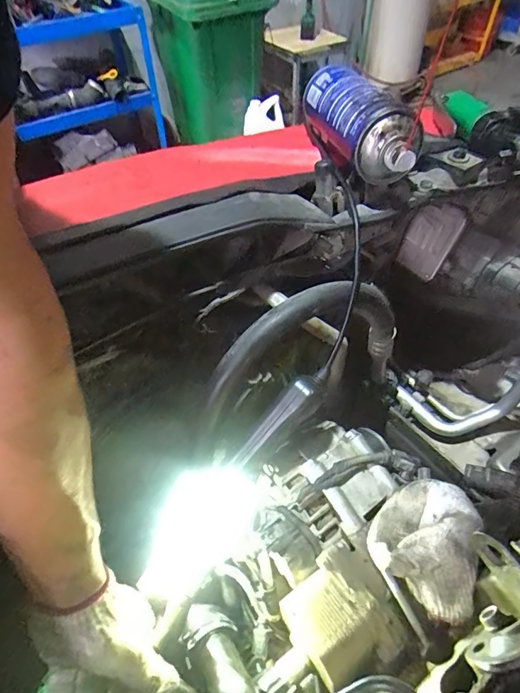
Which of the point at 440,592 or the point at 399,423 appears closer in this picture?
the point at 440,592

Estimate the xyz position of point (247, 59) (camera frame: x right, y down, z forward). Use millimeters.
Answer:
(-56, -1292, 1877)

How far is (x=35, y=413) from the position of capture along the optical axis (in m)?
0.228

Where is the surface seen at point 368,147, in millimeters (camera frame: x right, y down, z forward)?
(93, -171, 357)

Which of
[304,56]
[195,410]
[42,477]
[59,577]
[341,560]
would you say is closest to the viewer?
[42,477]

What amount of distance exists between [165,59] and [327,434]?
214.2cm

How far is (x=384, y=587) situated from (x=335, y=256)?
31.1cm

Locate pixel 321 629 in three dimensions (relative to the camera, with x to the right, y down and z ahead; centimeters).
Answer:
(5.1, 23.5, 34.5)

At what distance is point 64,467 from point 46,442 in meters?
0.034

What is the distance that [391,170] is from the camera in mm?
357

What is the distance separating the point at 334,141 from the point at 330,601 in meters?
0.420

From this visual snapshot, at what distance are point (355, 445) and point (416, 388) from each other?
0.203 metres

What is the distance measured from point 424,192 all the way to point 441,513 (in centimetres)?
29.6

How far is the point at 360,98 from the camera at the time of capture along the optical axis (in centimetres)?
37.1

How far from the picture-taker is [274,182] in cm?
40.0

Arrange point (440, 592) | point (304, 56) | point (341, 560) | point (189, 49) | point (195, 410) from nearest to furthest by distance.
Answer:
1. point (440, 592)
2. point (341, 560)
3. point (195, 410)
4. point (189, 49)
5. point (304, 56)

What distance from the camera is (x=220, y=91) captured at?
1.948 metres

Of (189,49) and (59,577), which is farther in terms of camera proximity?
(189,49)

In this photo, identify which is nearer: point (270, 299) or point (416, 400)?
point (270, 299)

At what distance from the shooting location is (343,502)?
0.397 meters

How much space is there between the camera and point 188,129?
209.8cm

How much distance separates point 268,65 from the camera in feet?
7.235

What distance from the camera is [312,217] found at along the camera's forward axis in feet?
1.162
